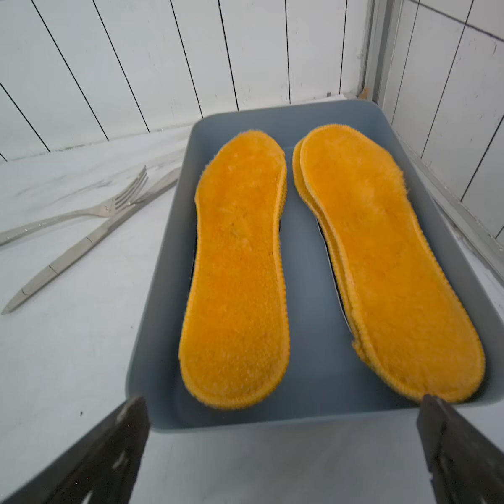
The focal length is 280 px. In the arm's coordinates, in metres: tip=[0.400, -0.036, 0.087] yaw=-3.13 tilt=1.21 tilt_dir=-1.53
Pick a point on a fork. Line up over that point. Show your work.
Fork: pixel (112, 205)
Going straight down, the gripper lands at: (294, 454)
Error right in the picture ≈ -0.180 m
Error up in the picture ≈ 0.194 m
Picture right, in the arm's axes = (cos(yaw), sin(yaw)) = (cos(-3.13), sin(-3.13)) = (-1.000, -0.012)
Picture up, in the arm's axes = (-sin(yaw), cos(yaw)) = (0.012, -1.000)
Move = error right × picture right + error up × picture up = -0.180 × (-1.000, -0.012) + 0.194 × (0.012, -1.000) = (0.182, -0.192) m
Target = tip + move = (0.400, -0.036) + (0.182, -0.192) = (0.582, -0.228) m
Distance to move = √(0.182² + (-0.192)²) = 0.265 m
Already lined up (within 0.02 m)? 0.265 ≥ 0.02, so no
